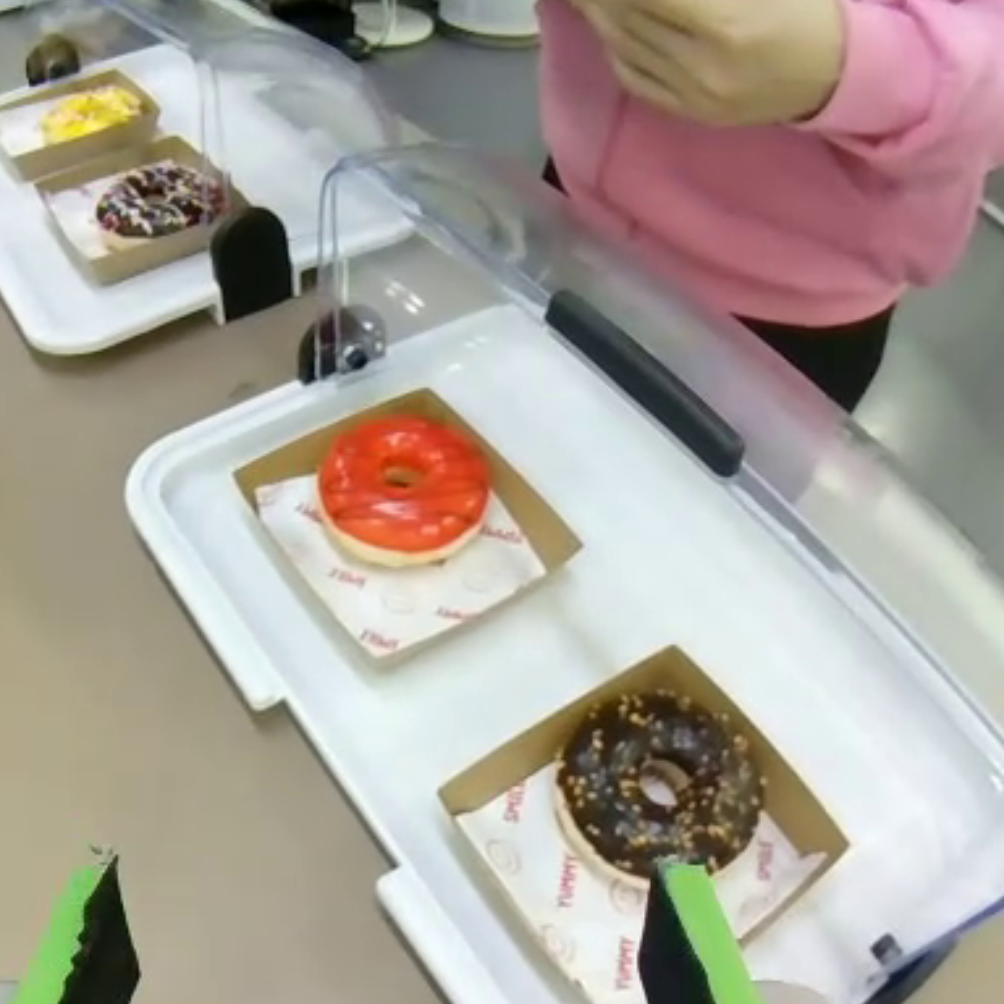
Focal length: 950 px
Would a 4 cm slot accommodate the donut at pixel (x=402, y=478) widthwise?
no
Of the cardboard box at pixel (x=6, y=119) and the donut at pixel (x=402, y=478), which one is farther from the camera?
the cardboard box
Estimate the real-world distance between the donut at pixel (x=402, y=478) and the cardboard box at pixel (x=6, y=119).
approx. 61.8 cm
